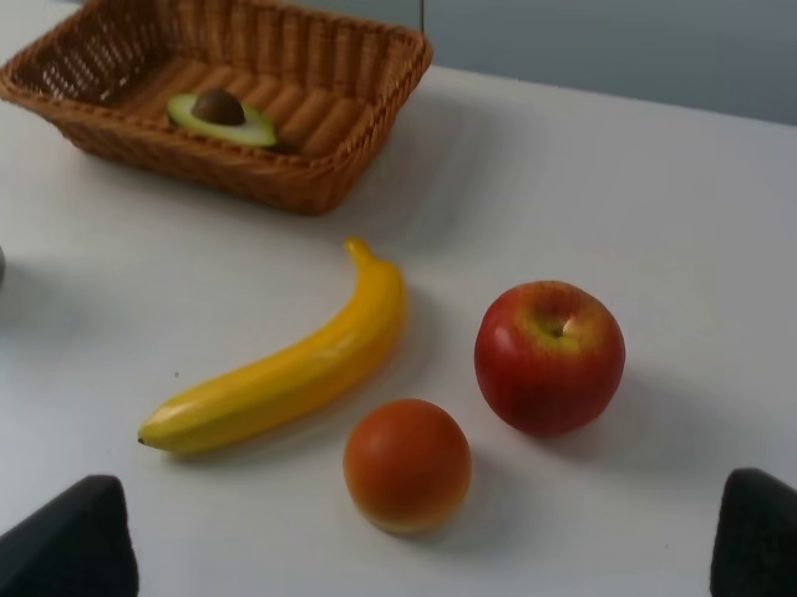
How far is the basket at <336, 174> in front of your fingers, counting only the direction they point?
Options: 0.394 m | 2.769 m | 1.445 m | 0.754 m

0.394 m

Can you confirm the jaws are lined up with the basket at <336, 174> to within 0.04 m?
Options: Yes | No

No

